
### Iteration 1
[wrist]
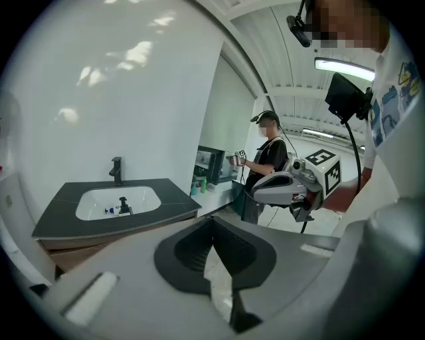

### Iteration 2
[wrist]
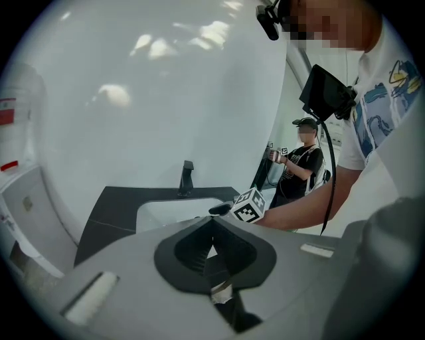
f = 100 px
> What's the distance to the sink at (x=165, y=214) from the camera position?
Around 44.2cm.
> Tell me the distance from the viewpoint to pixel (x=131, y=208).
Around 32.3cm.
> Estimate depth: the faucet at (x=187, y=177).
Around 45.6cm.
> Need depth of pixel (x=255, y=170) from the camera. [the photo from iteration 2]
Around 90.2cm.
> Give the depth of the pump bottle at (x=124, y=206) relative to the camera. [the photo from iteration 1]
Around 41.8cm.
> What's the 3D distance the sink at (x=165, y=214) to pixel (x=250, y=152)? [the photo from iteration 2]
Around 71.7cm.
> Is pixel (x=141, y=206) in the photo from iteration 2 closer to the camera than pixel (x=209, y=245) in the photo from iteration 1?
No.
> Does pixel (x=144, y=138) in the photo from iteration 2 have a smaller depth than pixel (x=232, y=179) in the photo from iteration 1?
Yes.
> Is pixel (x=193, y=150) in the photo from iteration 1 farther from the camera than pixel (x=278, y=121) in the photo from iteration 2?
No.
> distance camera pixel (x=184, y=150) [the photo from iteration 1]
Around 91.6cm.
